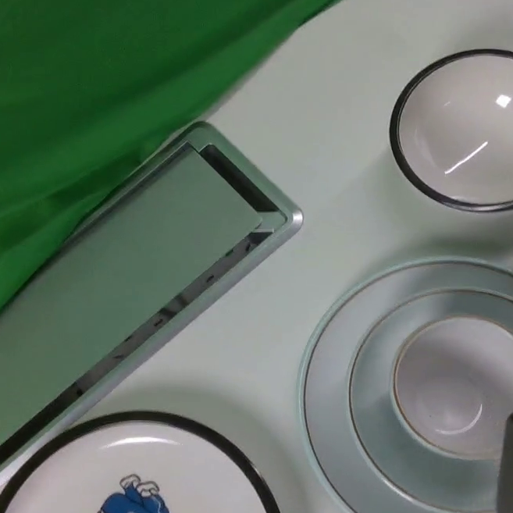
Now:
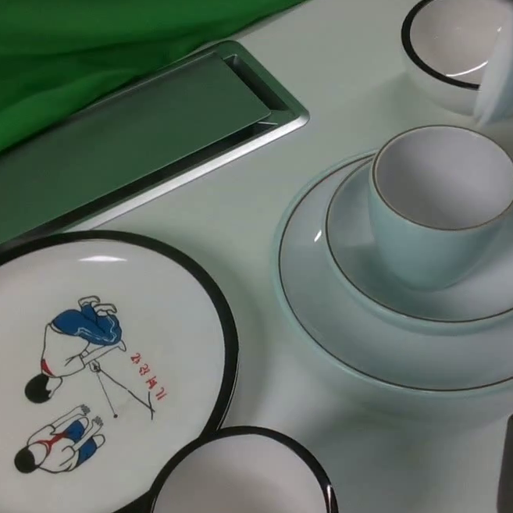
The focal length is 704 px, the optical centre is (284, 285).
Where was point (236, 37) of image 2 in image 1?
[208, 116]
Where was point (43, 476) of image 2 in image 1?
out of view
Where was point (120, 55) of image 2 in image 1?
[92, 175]
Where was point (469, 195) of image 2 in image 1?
[488, 371]
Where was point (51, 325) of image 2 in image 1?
out of view
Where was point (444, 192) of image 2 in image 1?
[463, 366]
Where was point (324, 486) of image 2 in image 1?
out of view
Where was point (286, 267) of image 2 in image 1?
[314, 427]
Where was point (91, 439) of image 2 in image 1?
out of view
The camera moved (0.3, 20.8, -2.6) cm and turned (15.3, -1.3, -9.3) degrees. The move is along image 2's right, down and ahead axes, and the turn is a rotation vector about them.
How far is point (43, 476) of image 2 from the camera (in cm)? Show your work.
Match in image 1: out of view, so can't triangulate
Depth by eye ≈ 35.9 cm
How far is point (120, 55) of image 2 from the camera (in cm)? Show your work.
Match in image 1: (92, 175)
Lens distortion: small
Without the rotation = (92, 175) rotated by (-15.3, 1.3, 9.3) degrees = (116, 336)
Disparity in y = 336 - 55 = 281 px
Pixels from centre = 336 - 285 = 51 px
Depth = (focal length × move down - pixels from centre × move ahead) / disparity = (704 × 20.8 - 51 × (-2.6)) / 281 = (14643.2 - (-132.6)) / 281 = 14775.8 / 281 = 52.6 cm
